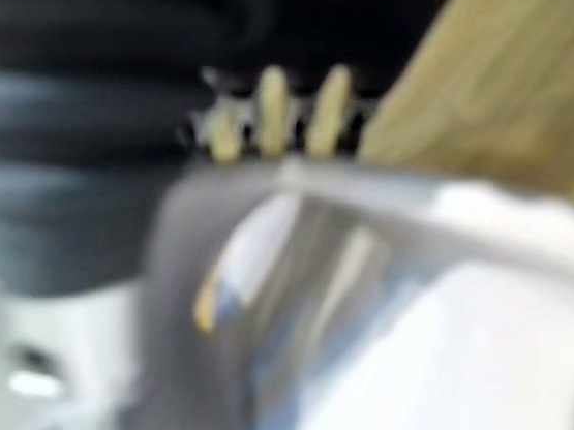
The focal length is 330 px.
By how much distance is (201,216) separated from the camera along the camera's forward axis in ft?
0.46

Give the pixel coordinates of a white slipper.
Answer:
(429,329)

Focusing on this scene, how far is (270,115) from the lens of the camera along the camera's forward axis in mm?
99

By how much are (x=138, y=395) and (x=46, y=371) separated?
0.117 feet

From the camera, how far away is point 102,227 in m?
0.07

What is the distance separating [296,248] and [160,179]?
0.402ft

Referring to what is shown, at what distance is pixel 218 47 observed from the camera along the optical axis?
0.242ft

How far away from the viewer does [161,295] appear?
14.8 cm

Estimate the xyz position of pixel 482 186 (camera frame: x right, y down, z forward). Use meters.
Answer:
(0.070, -0.010, 0.121)

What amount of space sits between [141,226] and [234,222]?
0.241 feet

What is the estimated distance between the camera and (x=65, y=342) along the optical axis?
85mm

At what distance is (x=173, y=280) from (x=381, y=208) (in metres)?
0.10

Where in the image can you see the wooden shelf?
(502, 82)

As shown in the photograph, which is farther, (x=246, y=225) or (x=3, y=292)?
(x=246, y=225)

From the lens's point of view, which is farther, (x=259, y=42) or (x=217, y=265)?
(x=217, y=265)

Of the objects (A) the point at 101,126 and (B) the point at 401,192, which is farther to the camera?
(B) the point at 401,192

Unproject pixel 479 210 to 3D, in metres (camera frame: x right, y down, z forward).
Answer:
(0.069, -0.002, 0.119)

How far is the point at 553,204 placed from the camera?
115 mm

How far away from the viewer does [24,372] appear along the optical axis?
9.2cm
